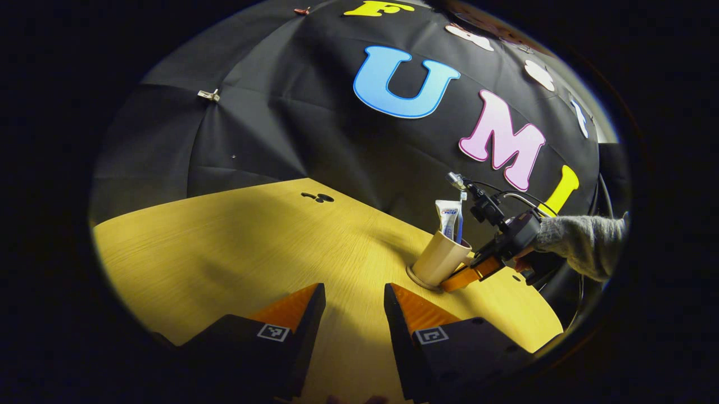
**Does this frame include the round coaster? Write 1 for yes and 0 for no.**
0

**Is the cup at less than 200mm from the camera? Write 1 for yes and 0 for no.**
0

